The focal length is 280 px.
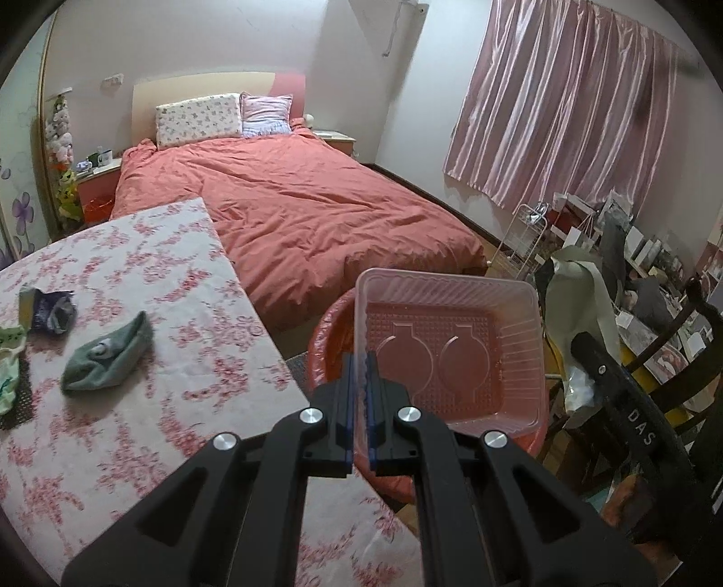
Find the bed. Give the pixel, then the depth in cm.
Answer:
[294,212], 94.7 cm

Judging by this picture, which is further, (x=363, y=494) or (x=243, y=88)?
(x=243, y=88)

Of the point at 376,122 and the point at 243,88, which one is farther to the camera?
the point at 376,122

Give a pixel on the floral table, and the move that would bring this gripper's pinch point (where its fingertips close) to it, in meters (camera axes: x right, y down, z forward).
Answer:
[136,361], offset (-0.187, 0.021, 0.039)

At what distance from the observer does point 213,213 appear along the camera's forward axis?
82.4 cm

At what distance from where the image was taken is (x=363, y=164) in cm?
300.1

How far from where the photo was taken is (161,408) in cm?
15.7

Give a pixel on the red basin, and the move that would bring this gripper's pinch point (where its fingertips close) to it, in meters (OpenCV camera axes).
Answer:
(326, 339), offset (-0.033, 0.007, 0.128)

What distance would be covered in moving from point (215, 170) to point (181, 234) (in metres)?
1.154

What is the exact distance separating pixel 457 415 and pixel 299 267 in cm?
62.4

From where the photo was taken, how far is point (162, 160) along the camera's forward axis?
3.942ft

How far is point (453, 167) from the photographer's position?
7.557 feet

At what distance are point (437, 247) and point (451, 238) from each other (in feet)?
0.397

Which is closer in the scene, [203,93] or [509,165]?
[203,93]

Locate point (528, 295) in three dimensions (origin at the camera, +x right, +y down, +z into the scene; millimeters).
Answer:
(102, 0, 147)

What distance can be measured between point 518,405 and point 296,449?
0.133 m

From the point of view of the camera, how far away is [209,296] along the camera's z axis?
0.252 metres

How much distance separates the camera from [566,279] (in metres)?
0.139

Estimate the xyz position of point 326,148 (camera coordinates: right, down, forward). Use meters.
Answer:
(-0.240, -0.999, 1.704)

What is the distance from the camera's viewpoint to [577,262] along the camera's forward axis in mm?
142
